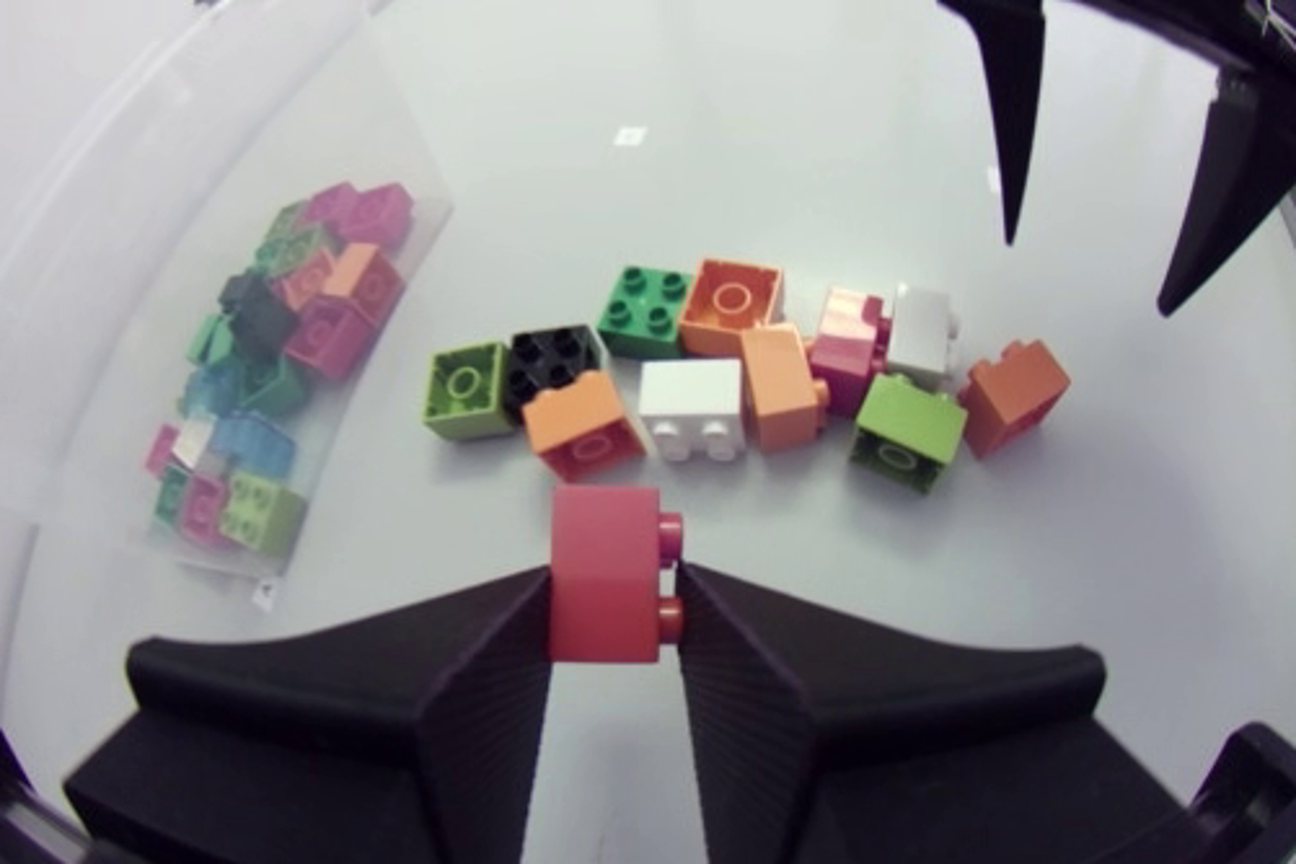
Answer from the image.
A lid slides in horizontally and hides the orange brick near x=785, y=391 only after hiding the lime brick near x=464, y=415. From which side of the image does it enter: right or left? -> left
To slide the lime brick near x=464, y=415 until it touches the green brick near x=911, y=422, which way, right or left, must the lime brick near x=464, y=415 be pushed as seen in the image? -> right
